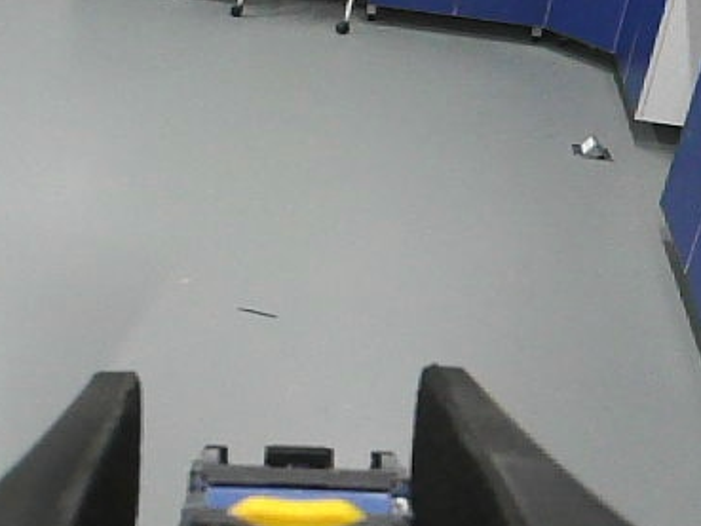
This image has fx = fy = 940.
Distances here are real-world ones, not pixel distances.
est. distance the spot at (308, 73) to the spot at (472, 169): 3.1 feet
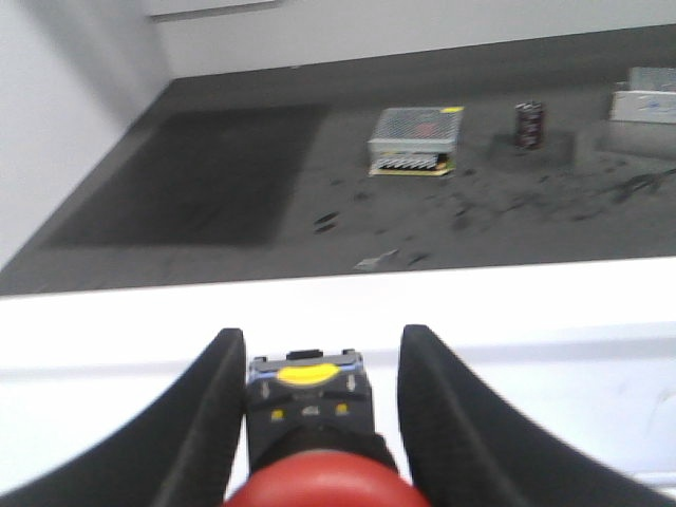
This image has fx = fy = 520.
est. distance the red-capped push-button switch @ (310, 407) to the spot at (337, 25): 3.4 feet
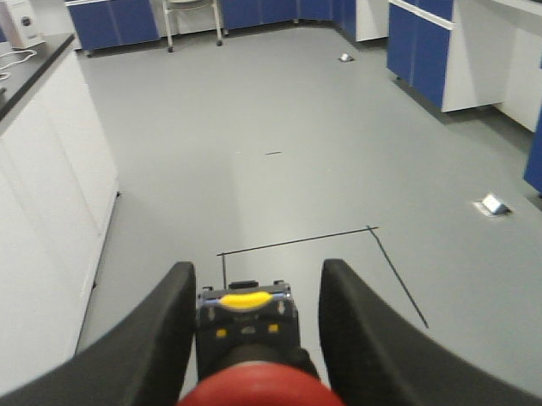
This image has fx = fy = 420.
est. distance the red cap @ (258, 392) to the push-button switch @ (247, 327): 0.1 feet
